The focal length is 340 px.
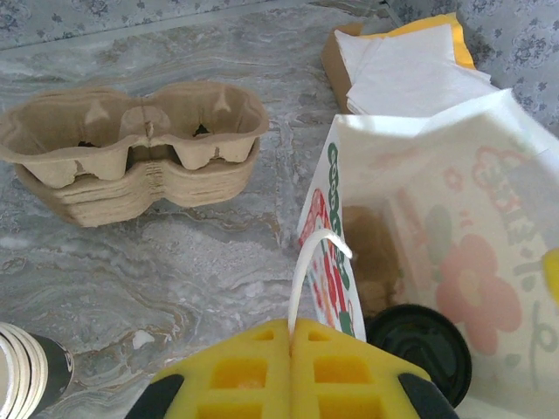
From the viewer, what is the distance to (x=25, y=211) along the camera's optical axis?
0.389 metres

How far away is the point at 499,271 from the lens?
0.263 metres

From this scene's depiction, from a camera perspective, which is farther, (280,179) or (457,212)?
(280,179)

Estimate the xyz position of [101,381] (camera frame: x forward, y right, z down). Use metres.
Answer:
(0.346, -0.186, 0.175)

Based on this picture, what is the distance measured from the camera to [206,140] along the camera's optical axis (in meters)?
0.283

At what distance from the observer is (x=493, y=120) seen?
22.1 centimetres

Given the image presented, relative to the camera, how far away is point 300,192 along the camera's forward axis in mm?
471

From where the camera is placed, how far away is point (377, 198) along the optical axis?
1.171 ft

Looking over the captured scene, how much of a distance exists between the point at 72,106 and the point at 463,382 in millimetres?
397

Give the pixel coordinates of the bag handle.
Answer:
(300,271)

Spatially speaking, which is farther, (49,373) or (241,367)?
(49,373)

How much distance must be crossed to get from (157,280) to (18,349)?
0.554 feet

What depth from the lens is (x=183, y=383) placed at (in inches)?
2.40

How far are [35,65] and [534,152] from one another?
57.1cm

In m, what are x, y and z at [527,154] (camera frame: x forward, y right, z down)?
(0.213, 0.154, -0.035)

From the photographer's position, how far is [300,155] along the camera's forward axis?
0.491 metres

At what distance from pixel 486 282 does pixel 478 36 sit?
51.9cm

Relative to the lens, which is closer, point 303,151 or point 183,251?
point 183,251
